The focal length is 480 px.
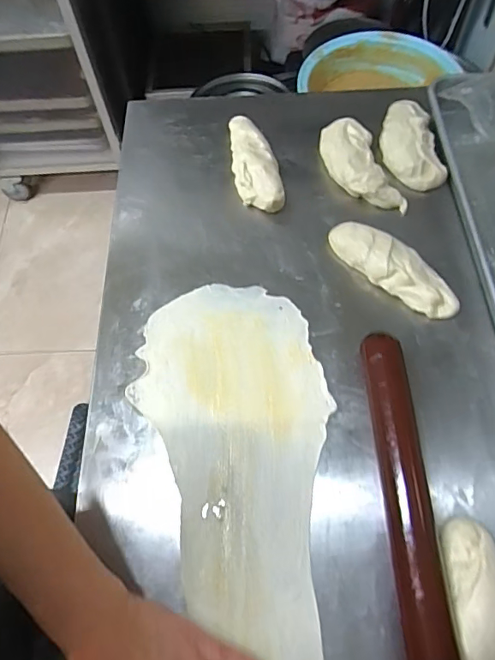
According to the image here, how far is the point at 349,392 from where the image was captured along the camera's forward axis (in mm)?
476

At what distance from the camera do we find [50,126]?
149.3cm

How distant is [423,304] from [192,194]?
0.315 metres

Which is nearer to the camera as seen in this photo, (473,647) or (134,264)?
(473,647)

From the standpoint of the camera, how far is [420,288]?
0.501 m

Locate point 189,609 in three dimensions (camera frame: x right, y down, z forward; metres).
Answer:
(-0.048, 0.232, 0.396)

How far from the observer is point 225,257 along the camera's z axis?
0.563 meters

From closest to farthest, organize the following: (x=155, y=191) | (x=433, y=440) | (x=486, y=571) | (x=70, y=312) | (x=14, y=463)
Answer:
(x=14, y=463)
(x=486, y=571)
(x=433, y=440)
(x=155, y=191)
(x=70, y=312)

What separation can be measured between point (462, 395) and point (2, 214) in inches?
67.98

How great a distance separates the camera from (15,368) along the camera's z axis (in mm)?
1467

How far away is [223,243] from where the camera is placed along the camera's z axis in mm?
575

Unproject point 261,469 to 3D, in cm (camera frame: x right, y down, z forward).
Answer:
(1.3, 13.0, 44.6)

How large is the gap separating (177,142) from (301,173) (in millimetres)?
177

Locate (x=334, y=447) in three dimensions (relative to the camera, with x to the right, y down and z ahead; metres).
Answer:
(0.083, 0.111, 0.453)

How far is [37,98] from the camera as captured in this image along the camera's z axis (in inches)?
54.90

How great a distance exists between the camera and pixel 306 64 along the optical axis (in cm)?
109.4

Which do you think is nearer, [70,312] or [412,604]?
[412,604]

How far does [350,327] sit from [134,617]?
0.332m

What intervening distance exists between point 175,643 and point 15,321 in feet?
4.651

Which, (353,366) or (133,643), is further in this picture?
(353,366)

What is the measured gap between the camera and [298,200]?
59.6 centimetres

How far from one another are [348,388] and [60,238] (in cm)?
142.6

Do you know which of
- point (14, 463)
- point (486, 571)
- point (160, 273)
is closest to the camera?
point (14, 463)
